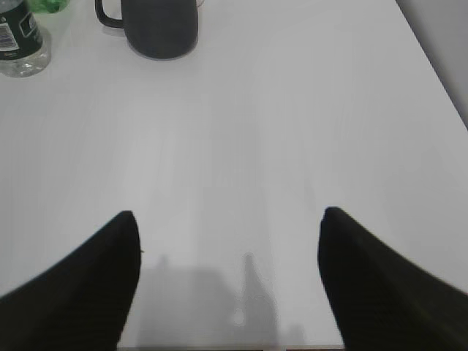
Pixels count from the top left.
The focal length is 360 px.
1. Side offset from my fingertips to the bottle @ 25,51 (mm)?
Looks like 210 mm left.
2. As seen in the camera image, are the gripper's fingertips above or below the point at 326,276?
The gripper's fingertips appear above the point at 326,276 in the camera image.
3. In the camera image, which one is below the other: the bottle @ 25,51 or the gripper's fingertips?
The gripper's fingertips appear below the bottle @ 25,51 in the camera image.
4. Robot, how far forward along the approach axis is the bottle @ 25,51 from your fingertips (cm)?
Still 30 cm.
